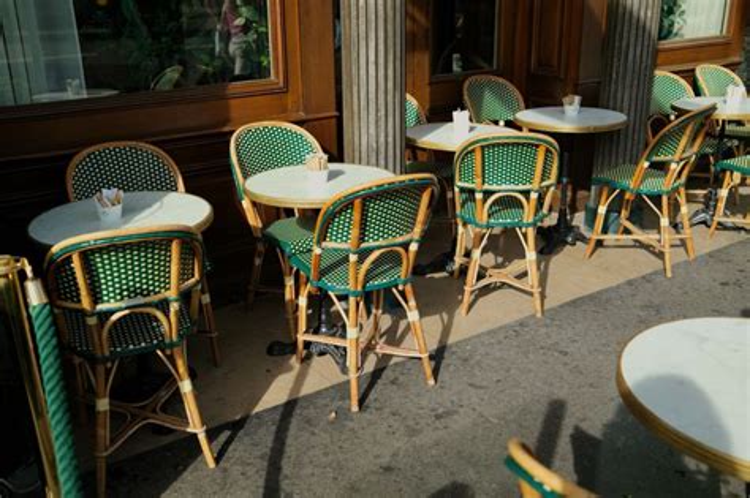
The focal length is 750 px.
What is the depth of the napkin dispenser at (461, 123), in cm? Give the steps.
Opposite edges: (458, 109), (461, 137)
Actual span: about 17.9 cm
Span in the image = sqrt((461 - 458)^2 + (137 - 109)^2) = 28 px
Depth = focal length * actual span / span in the image = 750 * 17.9 / 28 = 479.5 cm
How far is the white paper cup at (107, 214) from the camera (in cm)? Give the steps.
Opposite edges: (96, 212), (122, 212)
Actual span: about 10.8 cm
Span in the image = 122 - 96 = 26 px
Depth = focal length * actual span / span in the image = 750 * 10.8 / 26 = 311.5 cm
